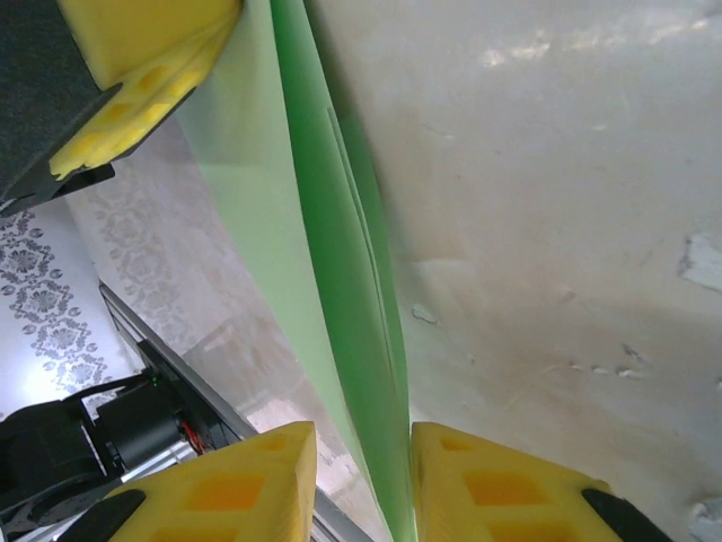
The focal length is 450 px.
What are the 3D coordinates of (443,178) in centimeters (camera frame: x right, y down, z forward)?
(1.5, -1.7, 8.0)

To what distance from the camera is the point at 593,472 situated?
8.0cm

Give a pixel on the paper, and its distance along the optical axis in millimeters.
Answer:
(340, 282), 94 millimeters

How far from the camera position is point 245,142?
0.125 m

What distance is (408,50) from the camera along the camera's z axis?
0.075 meters

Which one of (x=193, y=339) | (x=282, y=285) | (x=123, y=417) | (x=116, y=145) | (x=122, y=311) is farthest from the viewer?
(x=122, y=311)

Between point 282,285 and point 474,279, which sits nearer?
point 474,279

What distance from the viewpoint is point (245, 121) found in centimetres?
12.0

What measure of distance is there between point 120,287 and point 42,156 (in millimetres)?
424

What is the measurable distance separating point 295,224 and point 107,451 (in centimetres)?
34.2

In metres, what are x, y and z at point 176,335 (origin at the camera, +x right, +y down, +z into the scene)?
(-0.139, 0.045, 0.333)

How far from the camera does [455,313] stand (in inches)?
3.60

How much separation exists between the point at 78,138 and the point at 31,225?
1.944 feet

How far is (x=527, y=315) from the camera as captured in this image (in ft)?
0.255

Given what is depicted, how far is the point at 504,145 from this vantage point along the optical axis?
0.068 metres

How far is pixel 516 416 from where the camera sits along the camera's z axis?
0.090 metres

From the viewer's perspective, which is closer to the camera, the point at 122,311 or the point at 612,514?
the point at 612,514

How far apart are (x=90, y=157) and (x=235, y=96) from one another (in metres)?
0.040
